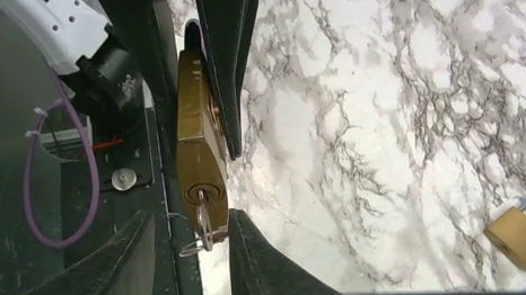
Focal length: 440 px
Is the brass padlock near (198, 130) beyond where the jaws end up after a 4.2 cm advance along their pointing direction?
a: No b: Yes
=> a
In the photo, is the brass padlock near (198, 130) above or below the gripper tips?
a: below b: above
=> b
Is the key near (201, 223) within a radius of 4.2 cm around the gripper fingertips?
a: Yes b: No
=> a
